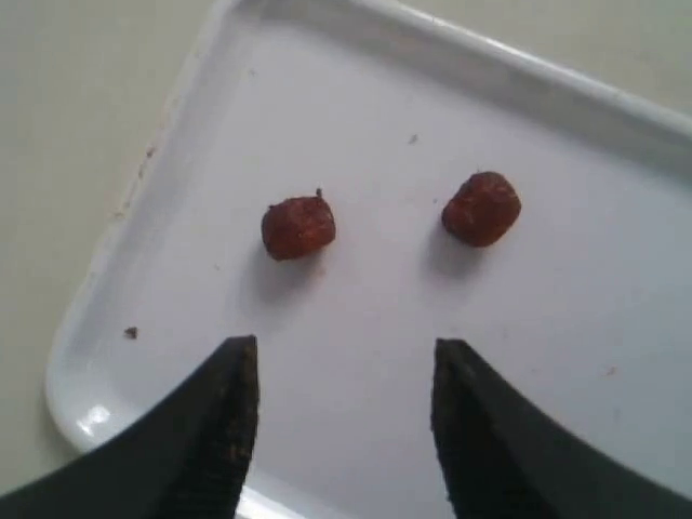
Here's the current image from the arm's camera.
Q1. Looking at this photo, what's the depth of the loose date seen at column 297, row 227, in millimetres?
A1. about 177 millimetres

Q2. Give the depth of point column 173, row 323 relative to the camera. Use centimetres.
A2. about 20.0 centimetres

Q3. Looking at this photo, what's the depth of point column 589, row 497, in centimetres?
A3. about 6.3 centimetres

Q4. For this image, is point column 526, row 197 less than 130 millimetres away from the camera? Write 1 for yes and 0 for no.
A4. 0

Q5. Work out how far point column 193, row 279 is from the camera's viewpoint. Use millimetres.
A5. about 200 millimetres

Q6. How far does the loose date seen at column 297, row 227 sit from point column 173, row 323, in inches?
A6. about 2.5 inches

